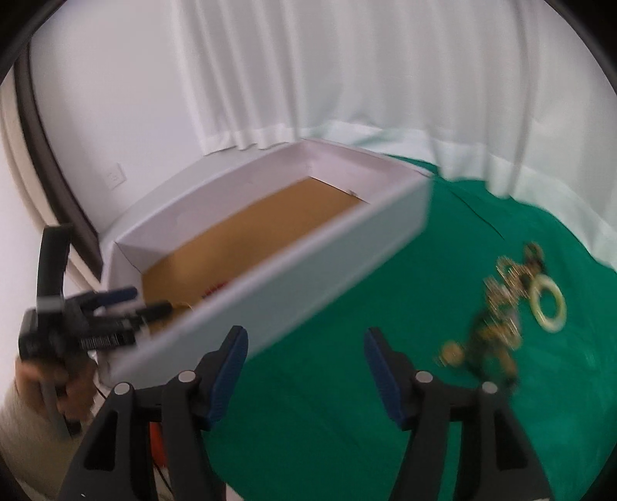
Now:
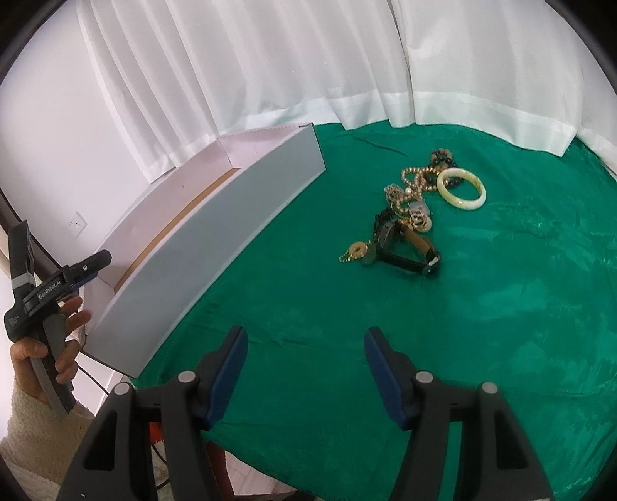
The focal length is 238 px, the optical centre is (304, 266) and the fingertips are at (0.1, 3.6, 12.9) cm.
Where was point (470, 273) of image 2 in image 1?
[535, 403]
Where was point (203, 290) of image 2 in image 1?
[269, 342]
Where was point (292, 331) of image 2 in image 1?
[372, 431]
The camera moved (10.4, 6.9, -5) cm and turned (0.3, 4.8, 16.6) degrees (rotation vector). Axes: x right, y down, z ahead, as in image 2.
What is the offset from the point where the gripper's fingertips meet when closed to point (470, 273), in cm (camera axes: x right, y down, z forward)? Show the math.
In image 1: (535, 403)
Lens distortion: too large to triangulate
Depth: about 20.9 cm
Right of the camera: about 17.7 cm
Down from the camera: about 0.8 cm
Offset = (right, down, depth) - fingertips = (17.7, 0.8, 20.9) - (0.1, 3.6, 12.9) = (17.6, -2.8, 8.0) cm
If I closed now, would that point be between the fingertips? no
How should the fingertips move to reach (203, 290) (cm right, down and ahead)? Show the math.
In image 1: (269, 342)
Lens distortion: too large to triangulate
Depth: about 31.5 cm
Right of the camera: about -14.3 cm
Down from the camera: about 3.4 cm
Offset = (right, down, depth) - fingertips = (-14.3, 3.4, 31.5) - (0.1, 3.6, 12.9) = (-14.4, -0.2, 18.6) cm
If I closed now, would that point be between the fingertips? no
